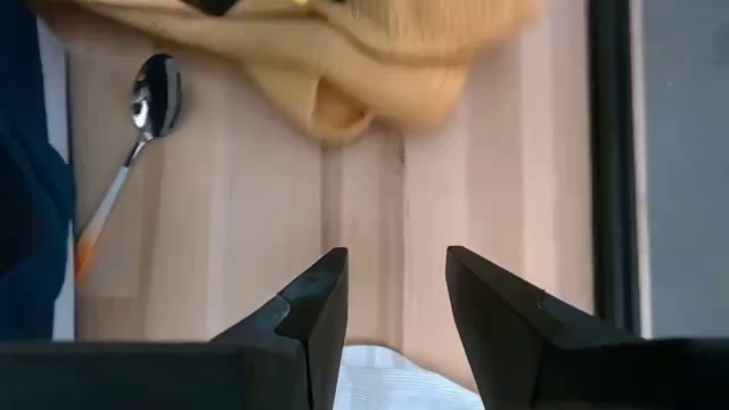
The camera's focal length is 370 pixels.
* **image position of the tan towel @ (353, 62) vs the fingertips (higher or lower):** Higher
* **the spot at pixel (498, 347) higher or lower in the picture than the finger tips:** Lower
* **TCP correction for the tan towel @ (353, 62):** Left 1.7cm and up 5.9cm
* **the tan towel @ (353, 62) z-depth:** 23.3cm
